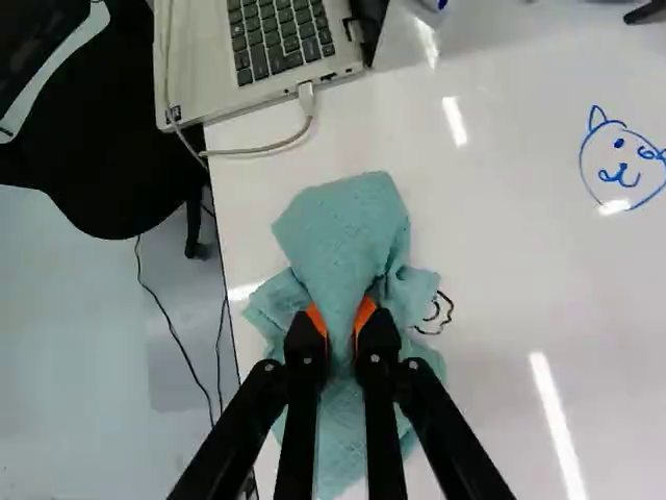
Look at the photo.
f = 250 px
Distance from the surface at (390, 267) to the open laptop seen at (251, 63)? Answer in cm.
25.4cm
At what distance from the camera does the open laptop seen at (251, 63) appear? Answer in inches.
9.9in
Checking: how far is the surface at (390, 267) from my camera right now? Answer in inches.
6.9in
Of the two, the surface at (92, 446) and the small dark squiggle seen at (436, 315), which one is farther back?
the surface at (92, 446)
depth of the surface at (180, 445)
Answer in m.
1.004m
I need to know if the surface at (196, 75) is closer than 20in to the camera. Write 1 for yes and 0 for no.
1
